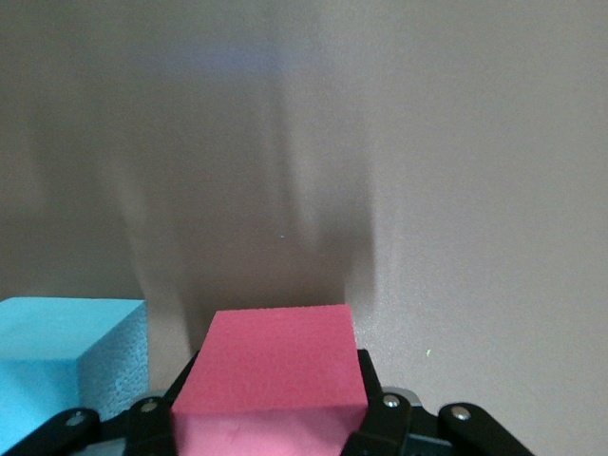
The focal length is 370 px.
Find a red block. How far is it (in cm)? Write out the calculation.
Pixel: (273, 389)
Opposite edges: (186, 380), (362, 380)
Apparent span = 362 - 186 = 176 px
True span ≈ 5.7 cm
Depth = focal length * true span / apparent span = 370 * 5.7 / 176 = 12.0 cm
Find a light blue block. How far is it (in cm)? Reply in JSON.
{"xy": [70, 351], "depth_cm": 11.9}
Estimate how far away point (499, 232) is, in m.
0.175
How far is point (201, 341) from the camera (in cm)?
17.5
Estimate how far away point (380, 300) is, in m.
0.176
